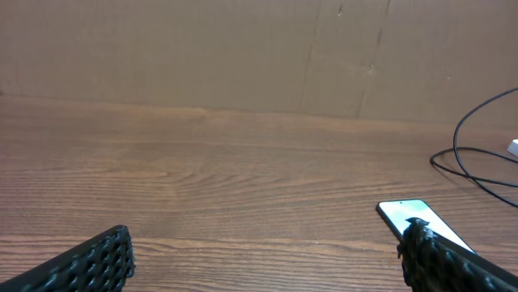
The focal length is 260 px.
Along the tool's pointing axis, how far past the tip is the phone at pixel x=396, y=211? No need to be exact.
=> Approx. 8 in
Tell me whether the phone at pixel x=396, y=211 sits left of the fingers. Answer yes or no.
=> No
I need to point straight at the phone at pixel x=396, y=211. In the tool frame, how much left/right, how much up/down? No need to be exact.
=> 7 in to the right and 6 in down
